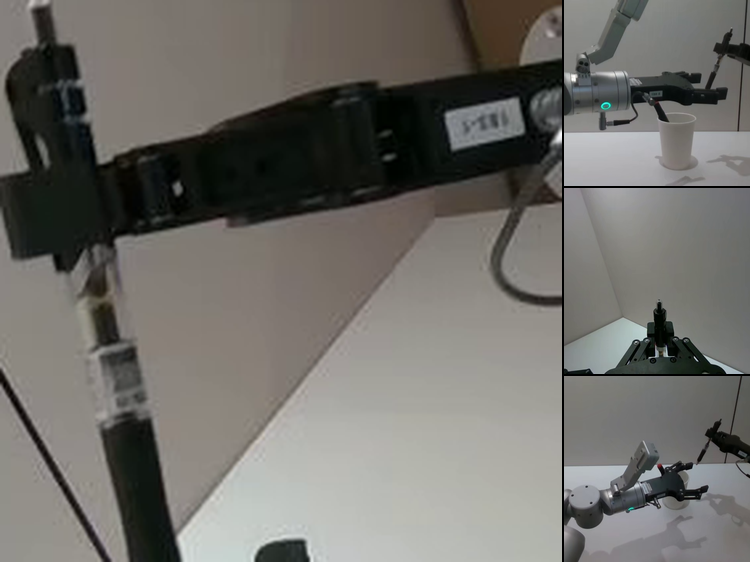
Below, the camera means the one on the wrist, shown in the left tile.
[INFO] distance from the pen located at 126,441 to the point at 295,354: 0.480 m
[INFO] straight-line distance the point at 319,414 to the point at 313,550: 0.133 m
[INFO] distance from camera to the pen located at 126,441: 0.243 m
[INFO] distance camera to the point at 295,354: 0.720 m
